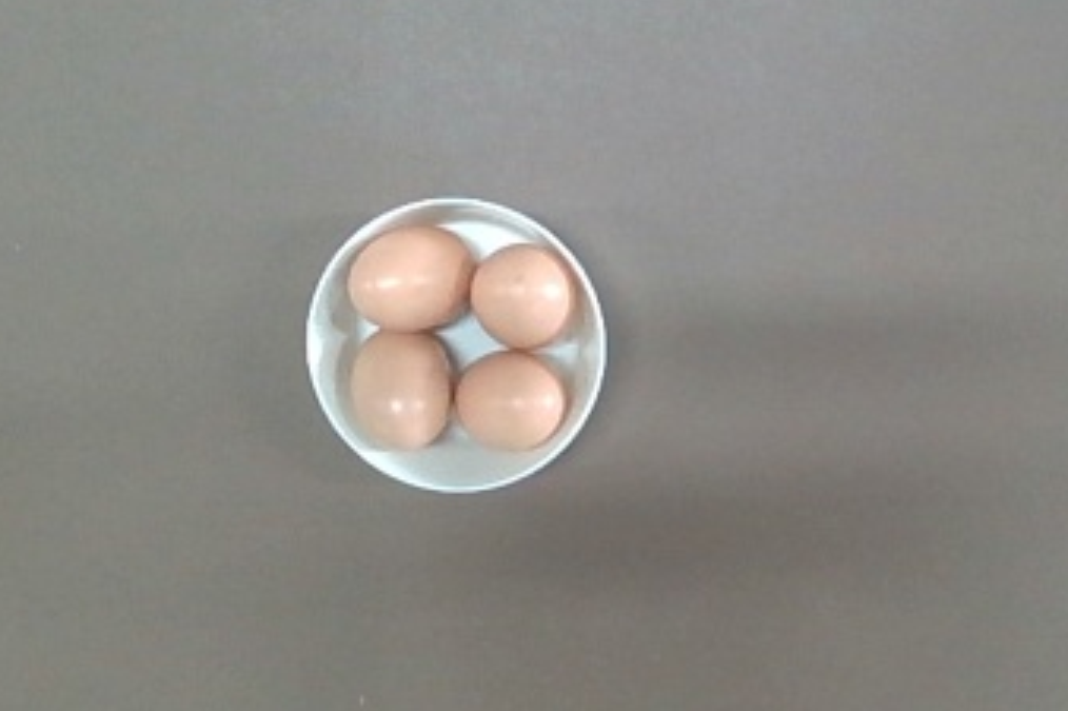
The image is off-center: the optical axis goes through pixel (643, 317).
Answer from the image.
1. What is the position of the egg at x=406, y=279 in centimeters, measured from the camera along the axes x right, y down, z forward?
(-9.3, -1.5, 47.8)
